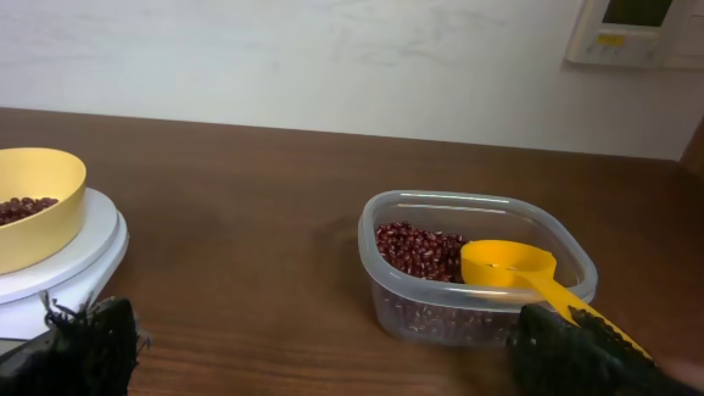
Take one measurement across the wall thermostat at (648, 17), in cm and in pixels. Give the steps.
True size ≈ 14.1 cm
Edges: (581, 12), (685, 20)
Size in the image = √((685 − 581)² + (20 − 12)²) = 104 px
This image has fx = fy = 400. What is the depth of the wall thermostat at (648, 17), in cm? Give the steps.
Depth = focal length × true size / size in the image = 400 × 14.1 / 104 = 54.2 cm
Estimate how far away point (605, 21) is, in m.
0.532
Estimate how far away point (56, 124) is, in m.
0.584
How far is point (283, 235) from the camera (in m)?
0.397
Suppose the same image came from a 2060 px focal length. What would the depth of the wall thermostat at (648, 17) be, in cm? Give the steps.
Depth = focal length × true size / size in the image = 2060 × 14.1 / 104 = 279.3 cm
